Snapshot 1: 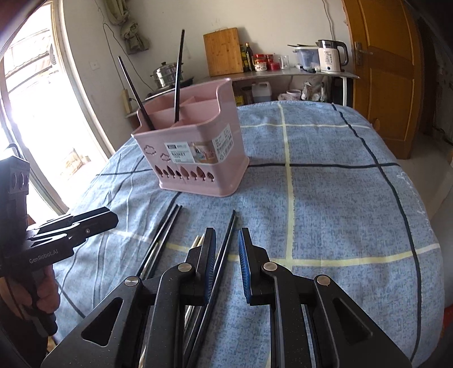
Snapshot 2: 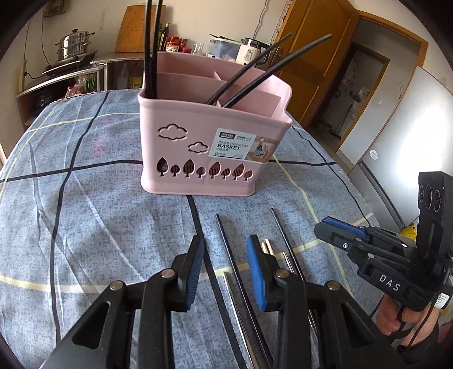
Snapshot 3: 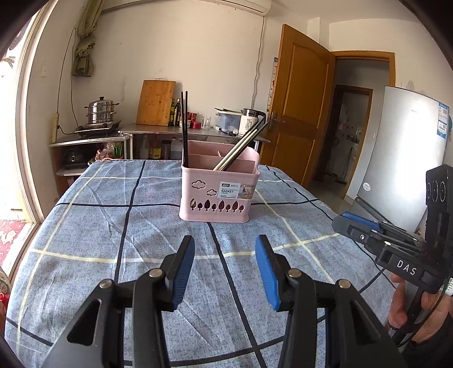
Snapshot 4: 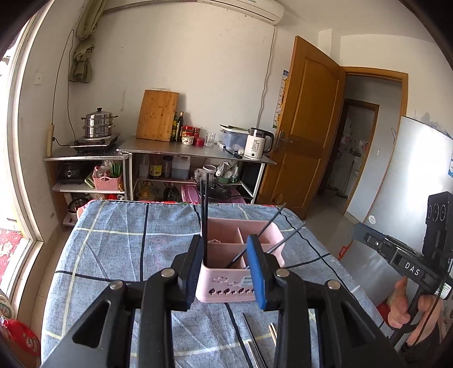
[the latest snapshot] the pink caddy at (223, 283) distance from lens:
10.6 inches
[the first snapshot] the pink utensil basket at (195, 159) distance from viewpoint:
8.3 inches
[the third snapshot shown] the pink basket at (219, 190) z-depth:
12.6 inches
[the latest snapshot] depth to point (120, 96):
44.4 inches
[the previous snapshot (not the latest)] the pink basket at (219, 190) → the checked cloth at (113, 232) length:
8.3 inches
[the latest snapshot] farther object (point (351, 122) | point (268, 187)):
point (351, 122)
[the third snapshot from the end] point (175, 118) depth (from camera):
5.0 inches
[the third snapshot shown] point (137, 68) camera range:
44.6 inches
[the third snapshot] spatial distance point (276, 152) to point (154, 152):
45.0 inches
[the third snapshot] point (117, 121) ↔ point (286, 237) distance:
59.8 inches
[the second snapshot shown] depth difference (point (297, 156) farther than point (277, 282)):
10.0 inches
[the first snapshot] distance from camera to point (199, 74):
52.8 inches
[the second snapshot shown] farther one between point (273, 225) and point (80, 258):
point (273, 225)
